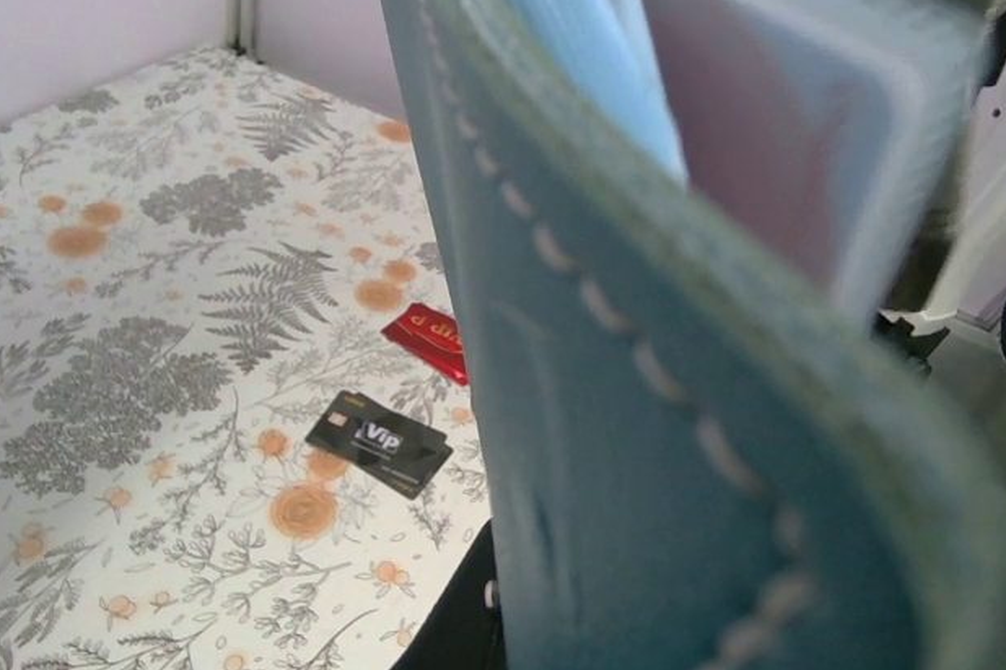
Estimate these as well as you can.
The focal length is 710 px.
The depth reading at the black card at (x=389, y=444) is forty-nine centimetres.
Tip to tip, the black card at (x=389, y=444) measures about nine centimetres.
